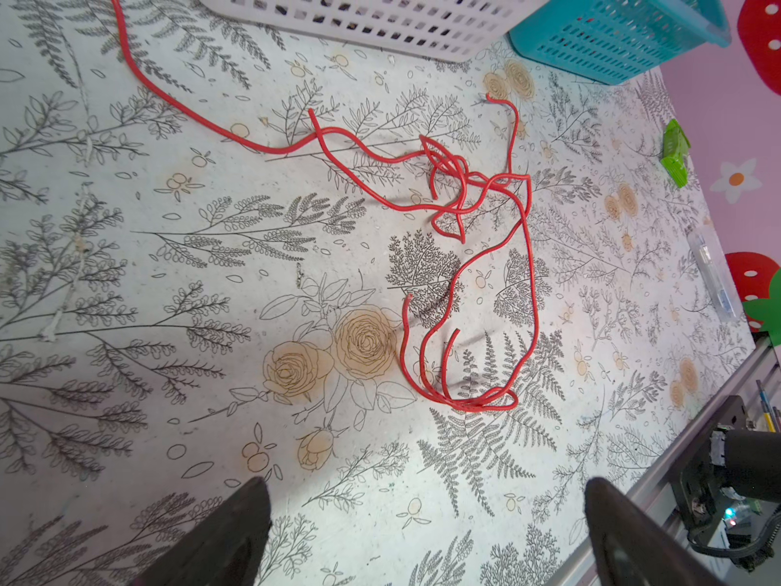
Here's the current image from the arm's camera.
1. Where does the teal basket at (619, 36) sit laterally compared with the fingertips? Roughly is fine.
Looks like 7 inches to the right.
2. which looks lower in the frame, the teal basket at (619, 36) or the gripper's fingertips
The gripper's fingertips are lower in the frame.
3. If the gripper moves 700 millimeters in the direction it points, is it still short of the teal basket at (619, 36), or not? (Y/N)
N
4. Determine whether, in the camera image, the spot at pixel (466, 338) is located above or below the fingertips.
In the camera image, the spot at pixel (466, 338) is above the fingertips.
